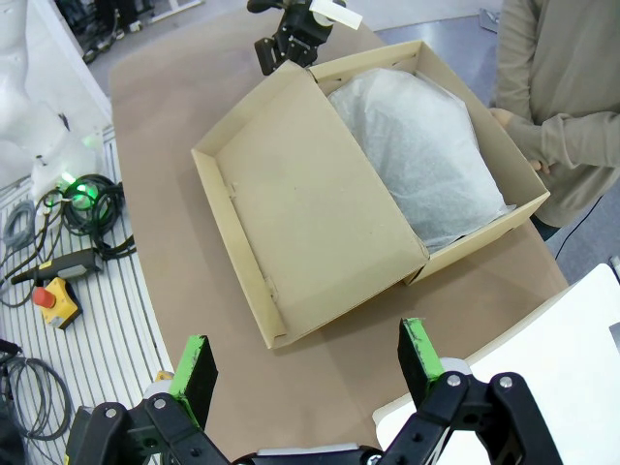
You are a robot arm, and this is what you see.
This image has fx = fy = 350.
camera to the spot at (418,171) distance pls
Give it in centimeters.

45.5cm

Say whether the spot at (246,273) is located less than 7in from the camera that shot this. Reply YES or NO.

NO

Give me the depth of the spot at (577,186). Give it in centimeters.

55.7cm

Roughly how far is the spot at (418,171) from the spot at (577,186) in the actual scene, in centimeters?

40.7cm

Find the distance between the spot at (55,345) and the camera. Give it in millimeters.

585mm

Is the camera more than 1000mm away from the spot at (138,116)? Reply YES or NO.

NO

